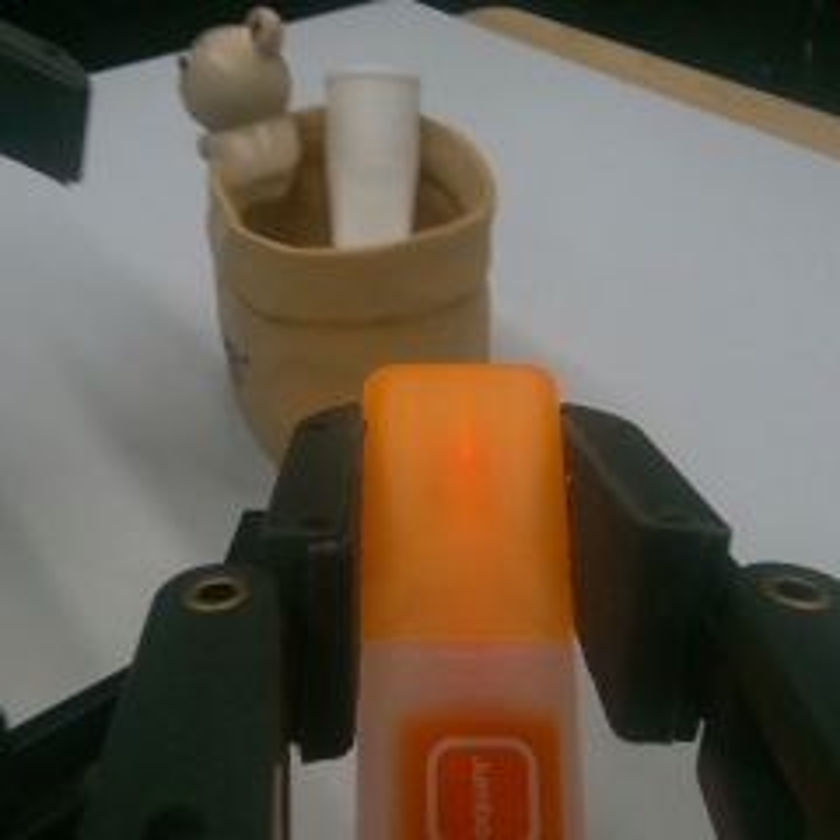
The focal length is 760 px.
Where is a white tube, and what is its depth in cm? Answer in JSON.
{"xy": [372, 148], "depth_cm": 18.6}
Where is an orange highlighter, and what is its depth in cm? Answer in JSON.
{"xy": [463, 526], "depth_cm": 8.1}
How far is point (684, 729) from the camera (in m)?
0.073
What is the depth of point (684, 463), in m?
0.219
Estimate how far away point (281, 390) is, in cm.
18.6
